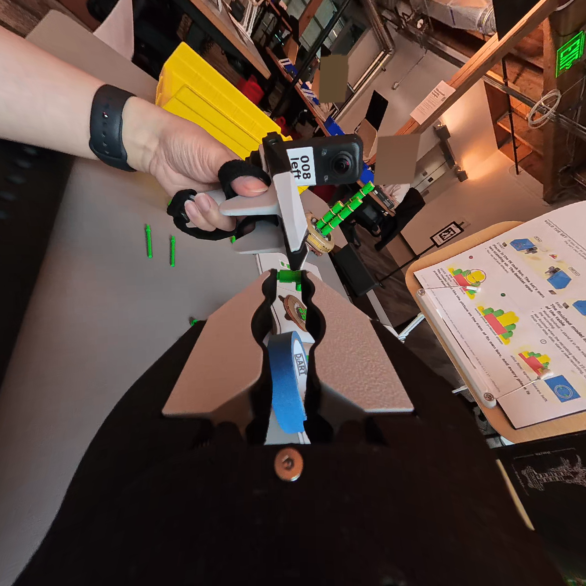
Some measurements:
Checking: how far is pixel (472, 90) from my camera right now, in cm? About 496.5 centimeters.
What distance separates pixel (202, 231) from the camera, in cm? About 24.0 centimeters.
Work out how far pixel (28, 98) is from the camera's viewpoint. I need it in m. About 0.189 meters.
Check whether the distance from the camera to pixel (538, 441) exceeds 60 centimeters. No.
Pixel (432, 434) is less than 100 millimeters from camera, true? Yes.
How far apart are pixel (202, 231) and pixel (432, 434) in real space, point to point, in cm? About 23.8 centimeters.
